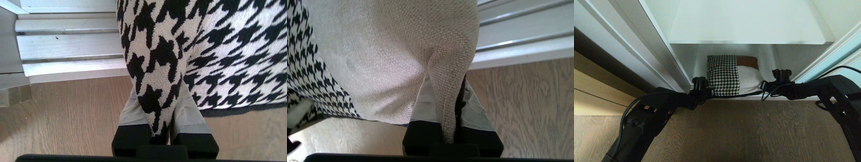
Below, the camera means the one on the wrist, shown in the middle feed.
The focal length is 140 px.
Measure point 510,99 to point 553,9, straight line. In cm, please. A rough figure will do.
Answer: 18
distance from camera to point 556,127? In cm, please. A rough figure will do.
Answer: 29
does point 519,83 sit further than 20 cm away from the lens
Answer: yes
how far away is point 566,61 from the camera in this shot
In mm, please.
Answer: 256
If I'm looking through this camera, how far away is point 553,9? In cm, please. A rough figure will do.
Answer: 20
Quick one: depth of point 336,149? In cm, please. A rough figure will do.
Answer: 68
